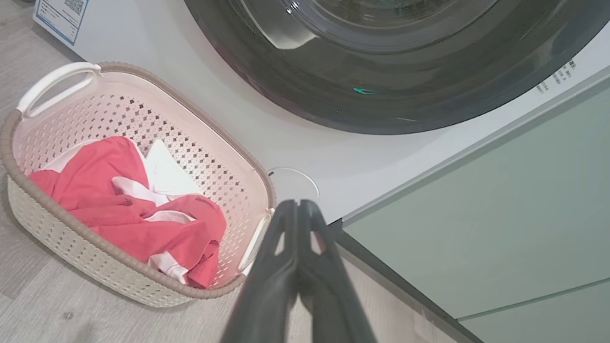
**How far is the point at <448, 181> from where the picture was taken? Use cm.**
Estimated at 56.9 cm.

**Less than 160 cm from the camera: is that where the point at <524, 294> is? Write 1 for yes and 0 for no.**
1

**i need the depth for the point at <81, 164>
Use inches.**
The camera is 18.5 in from the point at <81, 164>.

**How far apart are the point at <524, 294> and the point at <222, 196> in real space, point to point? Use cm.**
67.6 cm

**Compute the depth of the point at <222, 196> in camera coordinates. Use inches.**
It's roughly 22.1 in from the lens.

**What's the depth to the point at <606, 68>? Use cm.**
Around 41.0 cm.

